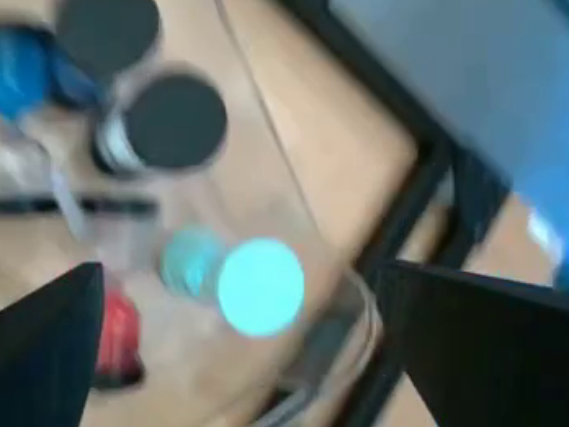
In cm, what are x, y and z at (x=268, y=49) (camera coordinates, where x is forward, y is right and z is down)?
(35.6, -1.1, -11.0)

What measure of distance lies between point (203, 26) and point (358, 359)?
0.253 m

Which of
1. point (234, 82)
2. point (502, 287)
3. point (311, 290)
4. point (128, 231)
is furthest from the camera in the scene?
point (311, 290)

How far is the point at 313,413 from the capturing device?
0.378 metres

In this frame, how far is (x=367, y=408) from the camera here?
39.0cm

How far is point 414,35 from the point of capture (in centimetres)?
41.8

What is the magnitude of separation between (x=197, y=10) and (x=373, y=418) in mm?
303

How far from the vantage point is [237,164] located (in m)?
0.348

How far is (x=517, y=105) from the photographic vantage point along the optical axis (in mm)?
482

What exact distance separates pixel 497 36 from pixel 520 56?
3.1 centimetres

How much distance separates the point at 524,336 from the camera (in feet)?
0.244

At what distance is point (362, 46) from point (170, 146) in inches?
7.84

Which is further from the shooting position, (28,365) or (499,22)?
(499,22)

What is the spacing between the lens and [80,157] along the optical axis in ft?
0.973

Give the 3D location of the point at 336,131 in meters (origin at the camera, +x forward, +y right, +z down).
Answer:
(0.386, 0.035, -0.058)

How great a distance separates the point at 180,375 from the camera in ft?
1.098

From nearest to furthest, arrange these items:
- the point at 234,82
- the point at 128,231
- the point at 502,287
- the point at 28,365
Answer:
the point at 28,365
the point at 502,287
the point at 128,231
the point at 234,82

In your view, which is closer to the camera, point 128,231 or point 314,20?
point 128,231

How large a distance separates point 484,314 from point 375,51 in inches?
12.55

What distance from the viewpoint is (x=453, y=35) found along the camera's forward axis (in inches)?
17.35

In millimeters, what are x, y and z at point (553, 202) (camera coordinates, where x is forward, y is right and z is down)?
(510, 233, -11)

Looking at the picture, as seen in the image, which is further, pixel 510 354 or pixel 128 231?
pixel 128 231

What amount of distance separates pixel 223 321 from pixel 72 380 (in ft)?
0.880
